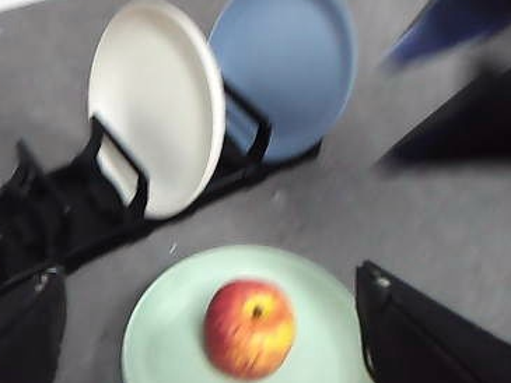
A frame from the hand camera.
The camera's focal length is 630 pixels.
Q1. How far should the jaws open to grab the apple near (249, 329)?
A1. 72 millimetres

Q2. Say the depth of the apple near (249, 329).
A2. 480 millimetres

